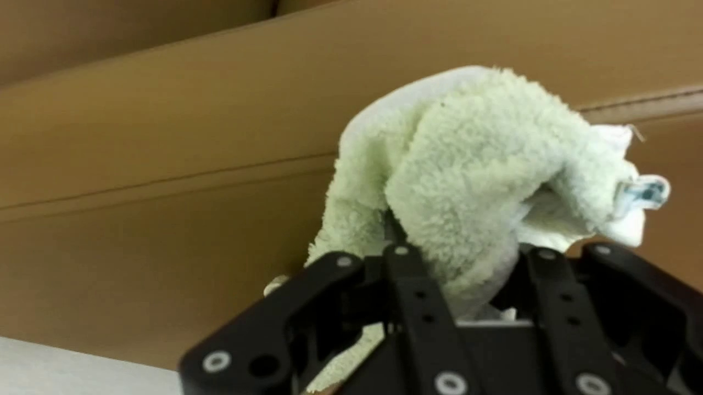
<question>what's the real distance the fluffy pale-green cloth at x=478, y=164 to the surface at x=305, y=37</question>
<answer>105mm</answer>
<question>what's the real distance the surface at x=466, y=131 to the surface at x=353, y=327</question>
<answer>70mm</answer>
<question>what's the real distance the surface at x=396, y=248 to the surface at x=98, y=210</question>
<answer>144mm</answer>
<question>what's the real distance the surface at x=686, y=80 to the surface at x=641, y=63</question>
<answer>15mm</answer>
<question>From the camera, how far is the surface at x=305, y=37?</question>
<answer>182mm</answer>
